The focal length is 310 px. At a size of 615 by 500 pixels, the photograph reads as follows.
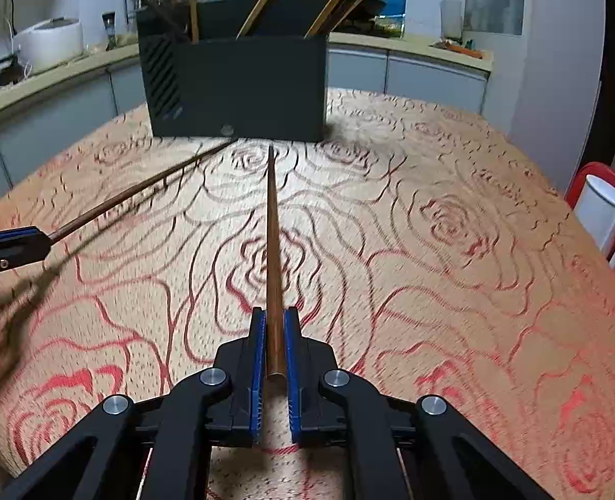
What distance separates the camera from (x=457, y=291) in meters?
0.169

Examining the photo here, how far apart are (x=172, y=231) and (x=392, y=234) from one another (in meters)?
0.148

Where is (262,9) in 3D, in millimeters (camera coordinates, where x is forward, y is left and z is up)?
(232, 36, 230)

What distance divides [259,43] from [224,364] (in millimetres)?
285

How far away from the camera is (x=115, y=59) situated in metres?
0.672

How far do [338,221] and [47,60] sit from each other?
1.198m

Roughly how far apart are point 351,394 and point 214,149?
0.922ft

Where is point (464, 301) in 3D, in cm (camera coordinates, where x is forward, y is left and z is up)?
(16.3, -9.1, -3.0)

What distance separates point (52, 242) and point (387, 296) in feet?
0.685

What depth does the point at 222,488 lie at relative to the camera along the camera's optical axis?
8.6cm

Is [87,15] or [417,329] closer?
[417,329]

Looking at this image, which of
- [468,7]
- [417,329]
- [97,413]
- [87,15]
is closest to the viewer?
[97,413]

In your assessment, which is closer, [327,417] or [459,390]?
[327,417]

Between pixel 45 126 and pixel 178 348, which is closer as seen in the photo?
pixel 178 348

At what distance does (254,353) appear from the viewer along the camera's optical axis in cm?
8.7

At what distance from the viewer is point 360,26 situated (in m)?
1.085

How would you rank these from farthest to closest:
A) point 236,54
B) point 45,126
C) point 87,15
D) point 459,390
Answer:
1. point 87,15
2. point 45,126
3. point 236,54
4. point 459,390

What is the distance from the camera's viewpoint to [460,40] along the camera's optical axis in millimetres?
1114

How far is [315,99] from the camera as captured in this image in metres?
0.285

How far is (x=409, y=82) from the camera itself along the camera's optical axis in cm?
96.0

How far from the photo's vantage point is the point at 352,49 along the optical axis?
92.9 cm

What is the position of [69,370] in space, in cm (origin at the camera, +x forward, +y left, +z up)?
(11.0, 11.4, -6.1)

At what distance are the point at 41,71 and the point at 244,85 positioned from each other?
41.62 inches
